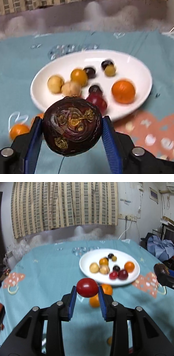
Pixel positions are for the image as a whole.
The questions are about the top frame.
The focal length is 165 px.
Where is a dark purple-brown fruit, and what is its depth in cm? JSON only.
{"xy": [72, 126], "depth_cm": 10.9}
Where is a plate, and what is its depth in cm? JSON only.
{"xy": [43, 99], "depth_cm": 33.7}
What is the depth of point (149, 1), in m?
0.906
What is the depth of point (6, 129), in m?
0.294
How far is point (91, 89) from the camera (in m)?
0.321
